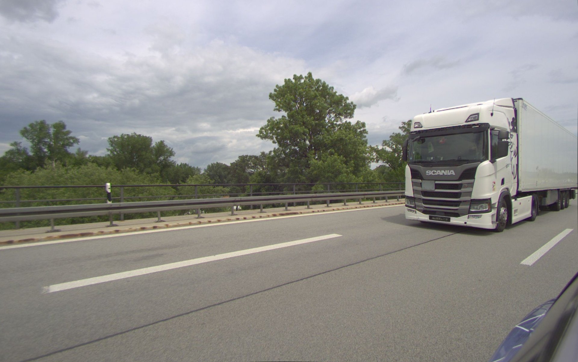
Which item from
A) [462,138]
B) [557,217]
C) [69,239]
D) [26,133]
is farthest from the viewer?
[26,133]

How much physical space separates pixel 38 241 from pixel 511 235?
37.4 feet

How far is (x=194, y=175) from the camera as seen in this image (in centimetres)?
3551

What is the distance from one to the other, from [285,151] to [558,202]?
24.8 metres

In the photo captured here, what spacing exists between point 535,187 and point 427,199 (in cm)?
464

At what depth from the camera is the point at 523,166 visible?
9.60m

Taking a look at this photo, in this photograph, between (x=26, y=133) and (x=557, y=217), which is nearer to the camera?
(x=557, y=217)

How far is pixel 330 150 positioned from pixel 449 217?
23891 millimetres

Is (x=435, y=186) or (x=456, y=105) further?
(x=456, y=105)

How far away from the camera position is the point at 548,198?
12.4 meters

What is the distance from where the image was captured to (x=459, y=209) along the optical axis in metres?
8.42

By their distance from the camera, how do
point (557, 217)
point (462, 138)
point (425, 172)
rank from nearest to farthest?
point (425, 172) < point (462, 138) < point (557, 217)

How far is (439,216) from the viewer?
895 cm

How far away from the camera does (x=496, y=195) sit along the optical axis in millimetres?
8048

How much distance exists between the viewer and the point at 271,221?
32.2ft

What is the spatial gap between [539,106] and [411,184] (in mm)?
5912

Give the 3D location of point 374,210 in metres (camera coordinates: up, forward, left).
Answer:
(-1.39, 13.36, -4.01)

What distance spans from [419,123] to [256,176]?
28.0m

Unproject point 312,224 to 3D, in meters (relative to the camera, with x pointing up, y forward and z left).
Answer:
(-1.39, 9.19, -0.86)

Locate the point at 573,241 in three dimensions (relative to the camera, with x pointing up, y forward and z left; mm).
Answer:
(-1456, 7083, -6841)

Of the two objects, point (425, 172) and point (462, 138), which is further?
point (462, 138)

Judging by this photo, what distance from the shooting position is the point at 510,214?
9140 millimetres

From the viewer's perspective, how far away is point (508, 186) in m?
8.72
